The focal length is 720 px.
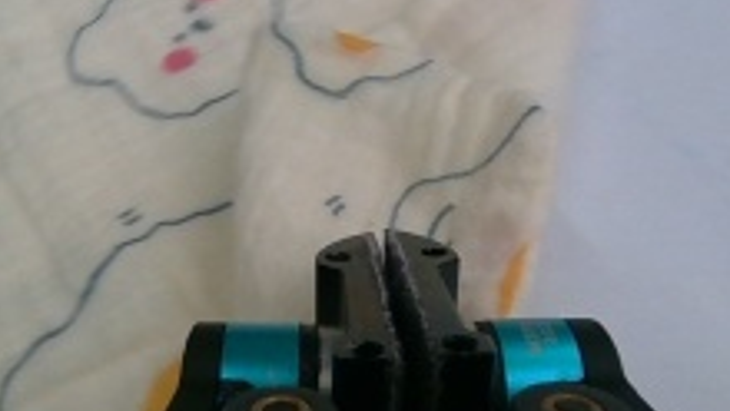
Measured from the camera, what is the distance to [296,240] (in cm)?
13.7

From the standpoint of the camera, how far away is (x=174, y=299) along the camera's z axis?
14.0 cm

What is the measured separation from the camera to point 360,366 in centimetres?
7.7

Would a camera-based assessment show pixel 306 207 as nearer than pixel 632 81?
Yes

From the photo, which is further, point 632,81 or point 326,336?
point 632,81

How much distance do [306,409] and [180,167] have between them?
0.099 meters

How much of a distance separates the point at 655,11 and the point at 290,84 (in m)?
0.092

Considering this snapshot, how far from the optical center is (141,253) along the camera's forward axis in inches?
5.73

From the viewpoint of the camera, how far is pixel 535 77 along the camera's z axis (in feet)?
0.569

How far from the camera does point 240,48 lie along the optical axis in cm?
17.7

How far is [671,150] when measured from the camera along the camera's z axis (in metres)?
0.163

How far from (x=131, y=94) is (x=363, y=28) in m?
0.058

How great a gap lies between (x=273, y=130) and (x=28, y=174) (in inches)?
2.18

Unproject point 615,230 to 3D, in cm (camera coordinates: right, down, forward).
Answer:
(5.1, 0.5, 15.2)

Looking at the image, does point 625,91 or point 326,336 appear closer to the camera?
point 326,336

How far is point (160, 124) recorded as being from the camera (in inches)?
6.44

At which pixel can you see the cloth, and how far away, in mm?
(104, 203), 152 mm

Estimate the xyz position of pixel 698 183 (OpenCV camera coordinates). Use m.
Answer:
(0.070, -0.004, 0.159)
